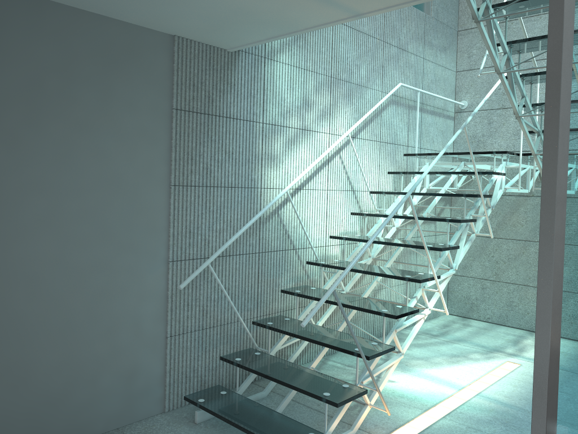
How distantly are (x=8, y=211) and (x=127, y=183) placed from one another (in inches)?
21.8

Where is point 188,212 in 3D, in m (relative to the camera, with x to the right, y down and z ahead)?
(-0.55, 0.07, 2.73)

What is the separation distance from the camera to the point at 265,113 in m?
3.12

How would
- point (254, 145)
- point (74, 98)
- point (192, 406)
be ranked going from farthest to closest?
1. point (254, 145)
2. point (192, 406)
3. point (74, 98)

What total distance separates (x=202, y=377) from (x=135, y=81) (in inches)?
65.4

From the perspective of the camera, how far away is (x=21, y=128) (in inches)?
83.1

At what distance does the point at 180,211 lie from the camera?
269 cm

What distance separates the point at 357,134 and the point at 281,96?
33.5 inches

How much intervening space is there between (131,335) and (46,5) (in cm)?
159

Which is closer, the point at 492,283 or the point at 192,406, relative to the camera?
the point at 192,406

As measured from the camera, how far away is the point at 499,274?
4.68m

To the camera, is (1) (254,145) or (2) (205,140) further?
(1) (254,145)

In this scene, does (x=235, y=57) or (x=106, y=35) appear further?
(x=235, y=57)

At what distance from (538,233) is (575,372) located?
11.9 feet

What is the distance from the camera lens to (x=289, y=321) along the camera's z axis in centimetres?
298

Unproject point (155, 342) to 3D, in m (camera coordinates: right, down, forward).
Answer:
(-0.70, 0.75, 2.62)

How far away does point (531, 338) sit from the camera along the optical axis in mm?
4282

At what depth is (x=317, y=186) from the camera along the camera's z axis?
3.52 meters

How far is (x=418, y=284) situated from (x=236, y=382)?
2.38m

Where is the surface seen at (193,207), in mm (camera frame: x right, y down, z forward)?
(-525, 44, 2759)

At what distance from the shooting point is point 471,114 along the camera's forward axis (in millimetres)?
3053

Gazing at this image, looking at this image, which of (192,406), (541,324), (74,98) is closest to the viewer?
(541,324)

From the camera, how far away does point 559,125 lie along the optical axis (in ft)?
3.20
